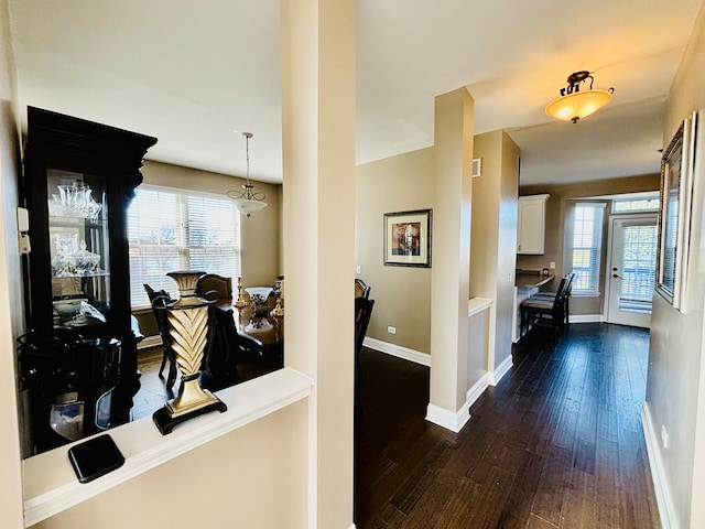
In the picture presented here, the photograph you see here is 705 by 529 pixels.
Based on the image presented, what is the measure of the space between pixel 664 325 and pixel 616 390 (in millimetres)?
1470

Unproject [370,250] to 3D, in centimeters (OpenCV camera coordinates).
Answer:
(27, -20, 442)

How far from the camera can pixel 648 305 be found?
215 inches

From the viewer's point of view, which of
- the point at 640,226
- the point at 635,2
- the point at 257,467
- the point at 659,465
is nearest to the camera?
the point at 257,467

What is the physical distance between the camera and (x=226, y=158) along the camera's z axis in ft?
13.8

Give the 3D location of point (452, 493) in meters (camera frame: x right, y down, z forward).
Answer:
(0.61, 1.39, 1.82)

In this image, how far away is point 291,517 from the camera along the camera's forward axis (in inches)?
50.0

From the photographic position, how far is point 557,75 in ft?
7.09

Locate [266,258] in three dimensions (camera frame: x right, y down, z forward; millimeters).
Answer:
(-1648, -115, 5676)

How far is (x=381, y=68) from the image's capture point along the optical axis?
2074 millimetres

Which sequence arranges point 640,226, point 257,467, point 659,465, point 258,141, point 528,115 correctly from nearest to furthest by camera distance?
point 257,467
point 659,465
point 528,115
point 258,141
point 640,226

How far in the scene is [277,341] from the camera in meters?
2.61

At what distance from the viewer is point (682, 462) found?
1411 mm

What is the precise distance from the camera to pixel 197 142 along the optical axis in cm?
358

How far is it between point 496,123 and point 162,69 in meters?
2.95

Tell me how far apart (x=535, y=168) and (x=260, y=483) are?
5366mm

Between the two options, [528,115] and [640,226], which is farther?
[640,226]

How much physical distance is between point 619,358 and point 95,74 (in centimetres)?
631

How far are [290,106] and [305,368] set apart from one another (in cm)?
113

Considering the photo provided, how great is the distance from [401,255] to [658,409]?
106 inches

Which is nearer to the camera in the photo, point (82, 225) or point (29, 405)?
point (29, 405)

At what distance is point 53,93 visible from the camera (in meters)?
2.40

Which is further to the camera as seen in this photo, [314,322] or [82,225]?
[82,225]
